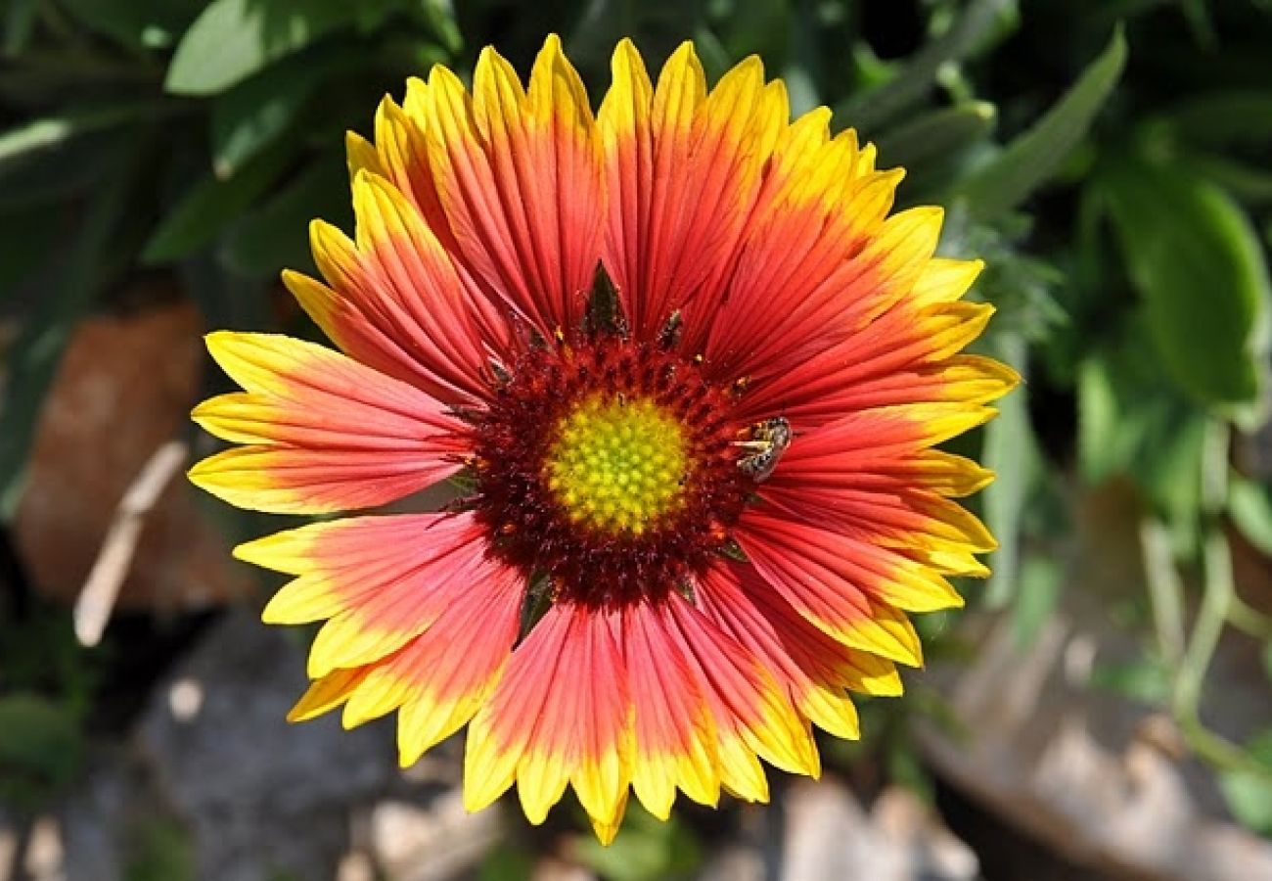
**Question:** I'm curious how wide the flower at pixel (x=611, y=432) is. Answer in millimetres. A rough figure will do. Format: JSON
**Answer:** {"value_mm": 66}

**Question:** Measure longest side of the flower petal at pixel (x=521, y=181). Answer in millimetres. A rough figure will do. Format: JSON
**Answer:** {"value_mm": 25}

**Question:** At what distance from the camera does the flower petal at pixel (x=521, y=181) appear (millimetres)? A rough figure will do. Format: JSON
**Answer:** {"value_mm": 201}

**Question:** From this photo, how wide is the dark red ring of florets at pixel (x=543, y=515) (millimetres)? A rough figure will do. Format: JSON
**Answer:** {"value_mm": 25}

**Question:** How wide is the flower petal at pixel (x=521, y=181) from the gripper's point of view (millimetres)? A rough figure will do. Format: JSON
**Answer:** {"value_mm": 14}

